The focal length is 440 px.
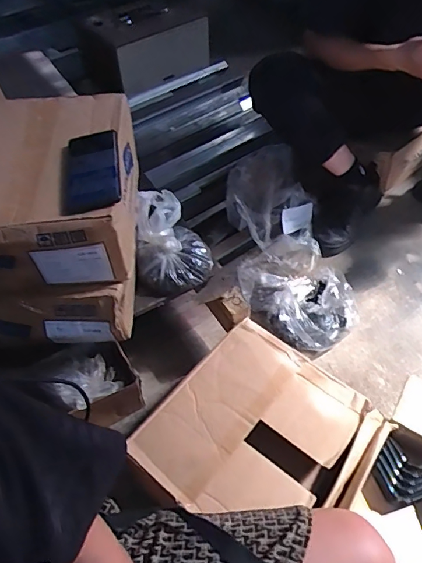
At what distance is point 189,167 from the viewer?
1196mm

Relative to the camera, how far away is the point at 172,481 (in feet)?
2.13

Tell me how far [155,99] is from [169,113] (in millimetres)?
102

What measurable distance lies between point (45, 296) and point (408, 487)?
2.001ft

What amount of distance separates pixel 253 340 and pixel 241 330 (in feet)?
0.10

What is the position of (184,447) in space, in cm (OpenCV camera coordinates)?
(-4.1, 25.5, 68.1)

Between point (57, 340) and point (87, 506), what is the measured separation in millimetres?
403

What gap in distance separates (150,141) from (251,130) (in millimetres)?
297

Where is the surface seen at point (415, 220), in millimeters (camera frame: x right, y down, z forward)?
(534, -161, 1160)

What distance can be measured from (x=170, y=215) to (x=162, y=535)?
479 mm

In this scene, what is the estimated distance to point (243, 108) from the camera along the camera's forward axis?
1458 mm

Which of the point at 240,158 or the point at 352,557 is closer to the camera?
the point at 352,557

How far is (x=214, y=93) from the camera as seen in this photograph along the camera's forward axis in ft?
4.71

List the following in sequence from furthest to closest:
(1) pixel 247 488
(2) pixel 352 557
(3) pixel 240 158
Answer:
1. (3) pixel 240 158
2. (1) pixel 247 488
3. (2) pixel 352 557

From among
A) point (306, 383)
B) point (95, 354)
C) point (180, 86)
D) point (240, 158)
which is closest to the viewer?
point (306, 383)

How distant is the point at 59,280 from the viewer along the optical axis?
65.1cm

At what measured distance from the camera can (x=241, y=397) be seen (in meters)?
0.72

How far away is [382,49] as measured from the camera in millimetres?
891

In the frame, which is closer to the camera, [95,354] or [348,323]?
[95,354]

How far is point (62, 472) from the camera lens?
1.059 ft

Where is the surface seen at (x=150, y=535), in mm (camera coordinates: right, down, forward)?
(-69, 289, 504)

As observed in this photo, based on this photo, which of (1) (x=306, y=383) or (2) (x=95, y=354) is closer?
(1) (x=306, y=383)

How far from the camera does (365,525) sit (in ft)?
1.70
